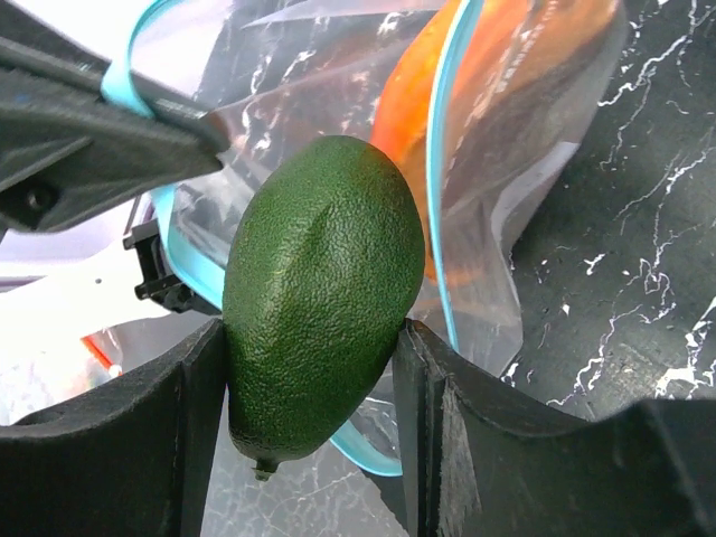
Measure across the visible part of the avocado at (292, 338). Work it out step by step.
Actual size ≈ 9.4 cm
Endpoints: (242, 453), (377, 148)
Apparent size = √((377 − 242)² + (453 − 148)²) = 334 px
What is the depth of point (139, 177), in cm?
15.1
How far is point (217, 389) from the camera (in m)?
0.122
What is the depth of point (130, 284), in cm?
39.7
